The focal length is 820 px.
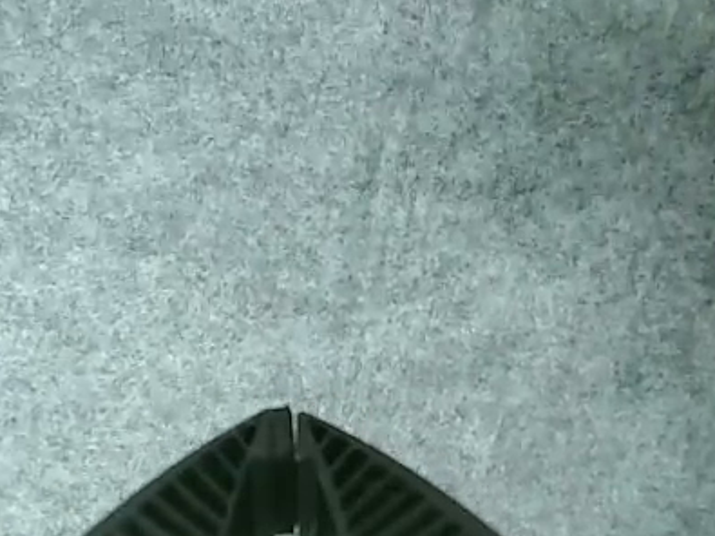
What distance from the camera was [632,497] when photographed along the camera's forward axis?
246 millimetres

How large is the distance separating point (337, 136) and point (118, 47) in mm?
67

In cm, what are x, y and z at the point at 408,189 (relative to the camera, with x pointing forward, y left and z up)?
(23.5, -1.5, 2.3)

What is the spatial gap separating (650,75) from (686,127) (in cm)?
1.8

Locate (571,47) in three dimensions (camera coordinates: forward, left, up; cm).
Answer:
(22.7, -5.8, 6.0)

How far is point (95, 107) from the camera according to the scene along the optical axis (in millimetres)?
235

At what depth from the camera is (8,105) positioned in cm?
23.7

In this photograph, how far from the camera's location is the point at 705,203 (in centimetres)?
23.2

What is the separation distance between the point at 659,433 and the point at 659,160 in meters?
0.08

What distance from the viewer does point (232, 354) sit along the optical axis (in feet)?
0.80

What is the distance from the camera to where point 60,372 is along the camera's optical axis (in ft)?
0.81

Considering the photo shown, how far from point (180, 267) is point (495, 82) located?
0.344ft

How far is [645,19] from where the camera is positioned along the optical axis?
0.740 ft

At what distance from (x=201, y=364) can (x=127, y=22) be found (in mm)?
101

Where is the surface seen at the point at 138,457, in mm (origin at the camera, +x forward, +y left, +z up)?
(250, 68, -59)

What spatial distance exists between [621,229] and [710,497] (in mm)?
86

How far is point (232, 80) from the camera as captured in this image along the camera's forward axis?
9.16 inches

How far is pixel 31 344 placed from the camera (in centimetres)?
24.7
